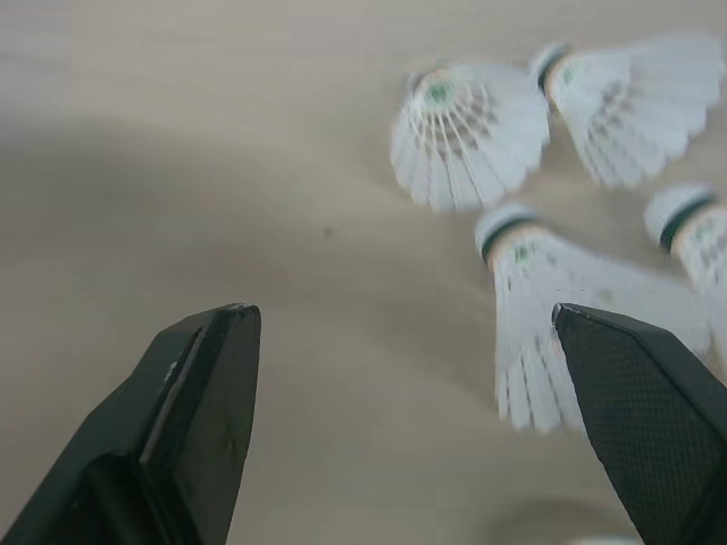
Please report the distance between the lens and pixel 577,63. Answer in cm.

18.9 cm

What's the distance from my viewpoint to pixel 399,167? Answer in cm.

19.5 cm

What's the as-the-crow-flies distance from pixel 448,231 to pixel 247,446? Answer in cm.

12.5 cm

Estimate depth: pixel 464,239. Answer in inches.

7.1 in

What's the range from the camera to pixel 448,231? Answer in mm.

183 mm

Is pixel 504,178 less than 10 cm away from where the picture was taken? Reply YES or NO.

NO

